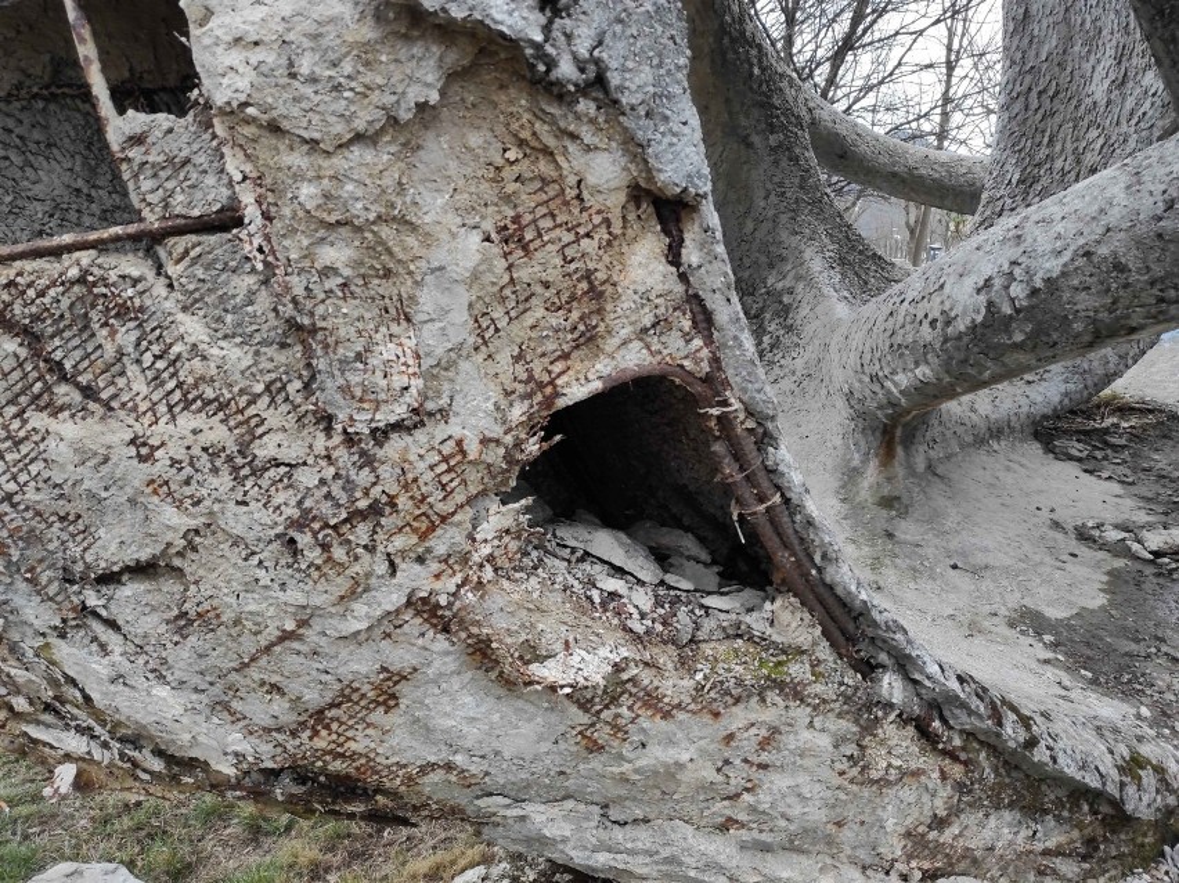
1. Estimate the camera's range to the fallen concrete fragment located at [609, 548].
1.136 m
2. Find the real distance, not the image one, between the exposed rusted rebar located at [753, 468] and the fallen concrete fragment located at [609, 548].
0.191 m
3. So how long's the fallen concrete fragment located at [609, 548]?
0.124 m
4. what depth is the exposed rusted rebar located at [753, 468] at
1.033 m
5. Work out how long the exposed rusted rebar located at [753, 468] is.
0.503 m
